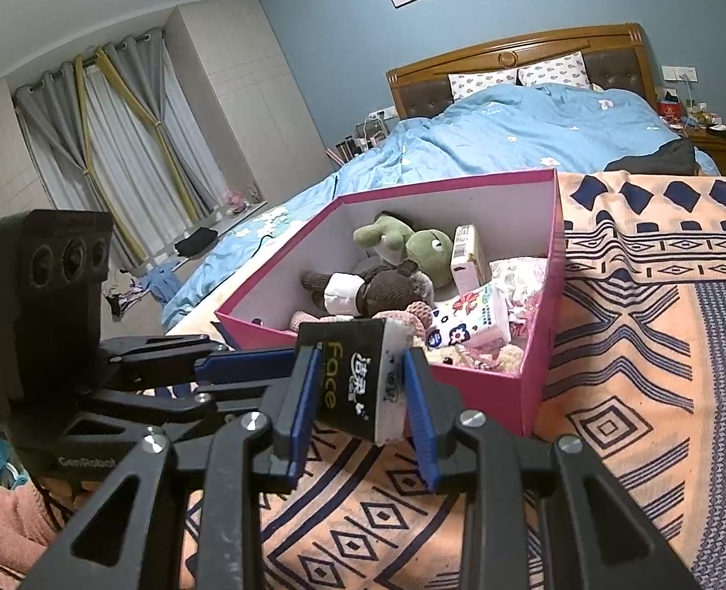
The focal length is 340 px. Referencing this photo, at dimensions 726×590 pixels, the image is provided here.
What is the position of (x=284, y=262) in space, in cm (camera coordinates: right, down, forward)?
(-8.6, -3.6, 36.0)

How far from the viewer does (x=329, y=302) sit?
0.331 metres

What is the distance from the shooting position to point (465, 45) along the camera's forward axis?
1.445 metres

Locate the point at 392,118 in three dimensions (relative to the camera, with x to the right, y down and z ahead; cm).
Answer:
(19.9, -116.1, 199.1)

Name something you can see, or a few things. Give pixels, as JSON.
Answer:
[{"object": "patterned blanket", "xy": [672, 368]}]

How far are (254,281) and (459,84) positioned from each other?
1747mm

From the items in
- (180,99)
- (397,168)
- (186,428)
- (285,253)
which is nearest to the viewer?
(186,428)

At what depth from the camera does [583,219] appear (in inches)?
12.56

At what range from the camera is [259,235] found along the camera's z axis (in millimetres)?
1040

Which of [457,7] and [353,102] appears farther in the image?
[353,102]

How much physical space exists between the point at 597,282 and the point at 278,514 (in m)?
0.330

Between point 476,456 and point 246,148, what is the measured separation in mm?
2359

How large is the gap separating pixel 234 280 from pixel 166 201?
1.943 metres

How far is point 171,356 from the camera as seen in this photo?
15.2cm

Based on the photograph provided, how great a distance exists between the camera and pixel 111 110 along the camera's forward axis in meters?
1.559

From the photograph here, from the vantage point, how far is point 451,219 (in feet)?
1.114

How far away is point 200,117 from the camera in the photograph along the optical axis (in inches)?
78.38

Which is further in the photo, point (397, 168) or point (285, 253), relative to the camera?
point (397, 168)
